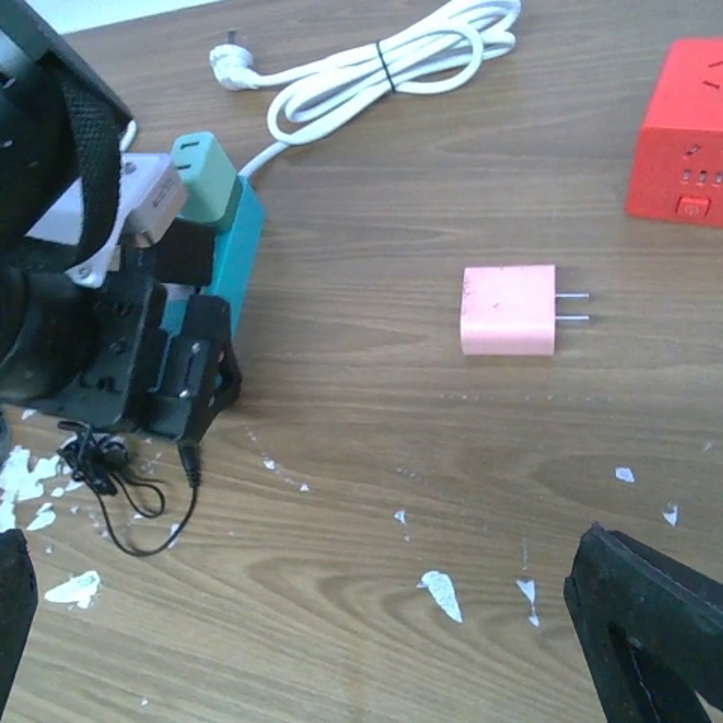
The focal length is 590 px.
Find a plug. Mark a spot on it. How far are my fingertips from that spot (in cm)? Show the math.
Where the fingertips would meet: pixel (303, 566), depth ≈ 9.6 cm
Plug: pixel (229, 59), depth ≈ 45.8 cm
Forward = object depth - fingertip depth = 45.8 - 9.6 = 36.2 cm
Right of the fingertips ≈ -5.6 cm
Down from the fingertips ≈ -27.1 cm
Distance = √(forward² + right² + down²) = √(36.2² + (-5.6)² + (-27.1)²) = 45.6 cm
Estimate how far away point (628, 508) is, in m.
0.240
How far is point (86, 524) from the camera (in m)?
0.321
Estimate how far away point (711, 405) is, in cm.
24.8
